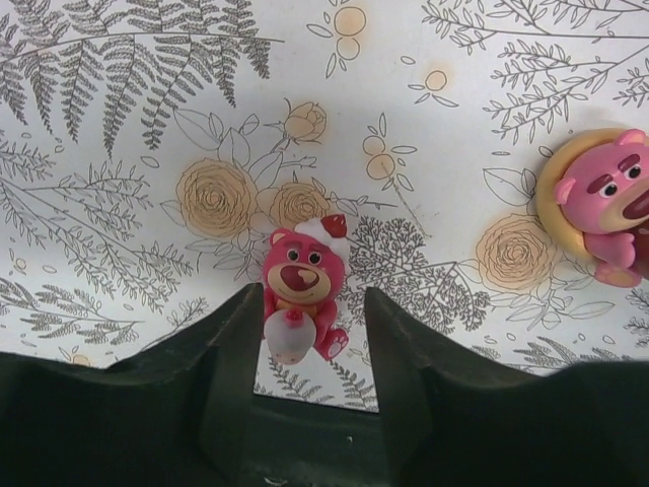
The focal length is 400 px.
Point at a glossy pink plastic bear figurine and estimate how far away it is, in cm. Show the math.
Pixel: (305, 266)
Endpoints: (304, 222), (309, 347)
Span in pixels = sqrt((309 - 304)**2 + (347 - 222)**2) = 125 px
True span ~ 5.3 cm
Distance from the camera = focal length * true span / span in pixels = 400 * 5.3 / 125 = 17.0 cm
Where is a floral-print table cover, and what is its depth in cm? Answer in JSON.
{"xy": [174, 129], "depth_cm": 18.3}
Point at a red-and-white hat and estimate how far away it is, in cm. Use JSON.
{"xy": [328, 230], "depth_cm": 17.1}
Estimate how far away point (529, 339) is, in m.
0.20
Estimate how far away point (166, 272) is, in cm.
21.0
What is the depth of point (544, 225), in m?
0.18
